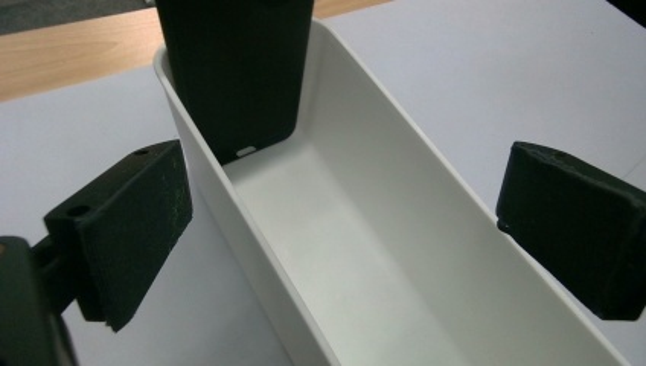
Does the gap between the lens and the point at (261, 46) exceed 0.08m?
=> yes
Camera distance of the point at (457, 77)? Roughly is fine.
=> 0.34m
How far is the point at (116, 104) from where the picture was taken? Roughly is fine.
=> 0.25m
Any idea how far the point at (115, 195) is from the point at (261, 46)? Roughly is fine.
=> 0.13m
Work out how far the point at (41, 119) is from the camera's viewpoint. Roughly is fine.
=> 0.23m
How much more distant from the viewpoint is the point at (584, 102) than the point at (247, 202)? Roughly is fine.
=> 0.14m
